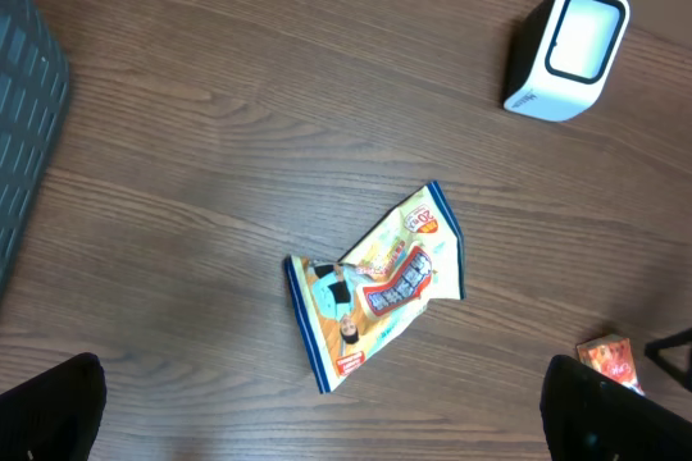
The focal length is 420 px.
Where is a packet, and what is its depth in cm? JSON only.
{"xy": [362, 295], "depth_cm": 41.6}
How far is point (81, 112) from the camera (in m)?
0.42
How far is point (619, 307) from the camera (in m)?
0.52
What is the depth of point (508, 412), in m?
0.49
